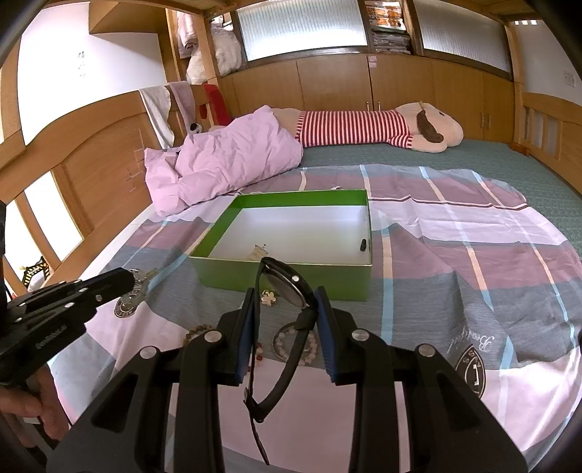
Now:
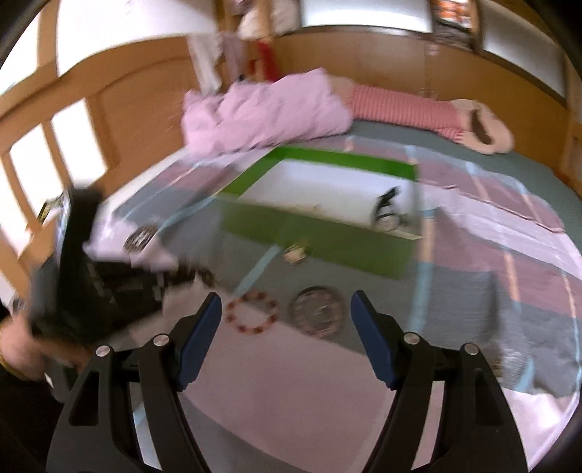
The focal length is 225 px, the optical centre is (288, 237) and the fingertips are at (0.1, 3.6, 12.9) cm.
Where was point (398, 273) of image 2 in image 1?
[361, 295]
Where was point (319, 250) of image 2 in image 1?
[290, 289]
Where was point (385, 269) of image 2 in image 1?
[349, 294]
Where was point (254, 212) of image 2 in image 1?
[227, 265]
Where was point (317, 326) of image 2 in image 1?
[298, 356]
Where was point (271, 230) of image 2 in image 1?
[245, 279]
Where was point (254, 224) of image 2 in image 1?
[228, 276]
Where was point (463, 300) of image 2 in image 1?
[428, 304]
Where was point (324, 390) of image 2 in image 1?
[315, 408]
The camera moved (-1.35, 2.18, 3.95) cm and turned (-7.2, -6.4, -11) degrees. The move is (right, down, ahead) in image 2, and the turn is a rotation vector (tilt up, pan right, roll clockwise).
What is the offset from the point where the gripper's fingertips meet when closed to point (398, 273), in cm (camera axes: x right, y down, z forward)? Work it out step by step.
Same point in image 1: (361, 295)
Lens distortion: too large to triangulate
Depth by eye ~ 24.8 cm
Right of the camera ~ 13.4 cm
Down from the camera ~ 4.4 cm
Offset = (right, down, depth) - fingertips = (13.4, 4.4, 24.8) - (0.1, 3.6, 12.9) = (13.3, 0.8, 11.9) cm
If I closed now, would that point be between the fingertips? no
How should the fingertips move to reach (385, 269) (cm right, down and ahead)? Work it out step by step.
Same point in image 1: (349, 294)
Lens distortion: too large to triangulate
Depth by eye ~ 25.4 cm
Right of the camera ~ 11.8 cm
Down from the camera ~ 3.9 cm
Offset = (right, down, depth) - fingertips = (11.8, 3.9, 25.4) - (0.1, 3.6, 12.9) = (11.7, 0.3, 12.5) cm
If I closed now, would that point be between the fingertips? no
